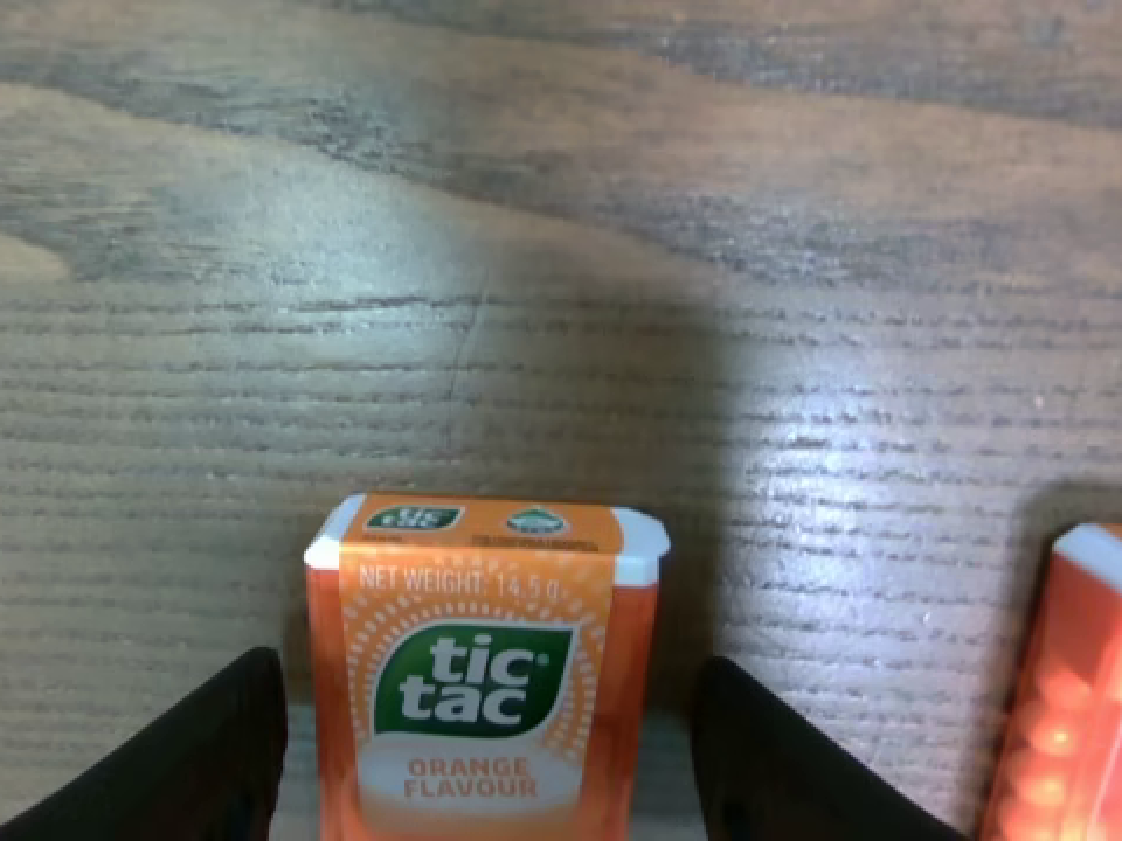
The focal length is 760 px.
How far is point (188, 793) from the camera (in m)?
0.074
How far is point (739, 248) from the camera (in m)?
0.084
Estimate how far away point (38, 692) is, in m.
0.106
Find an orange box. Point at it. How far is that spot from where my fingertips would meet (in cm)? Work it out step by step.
Where the fingertips would meet: pixel (474, 703), depth ≈ 9.6 cm
Orange box: pixel (480, 596), depth ≈ 8.0 cm
Ahead = object depth - fingertip depth = 8.0 - 9.6 = -1.6 cm
Right of the fingertips ≈ 0.1 cm
Down from the fingertips ≈ -1.7 cm
Total distance = √(ahead² + right² + down²) = √((-1.6)² + 0.1² + (-1.7)²) = 2.3 cm
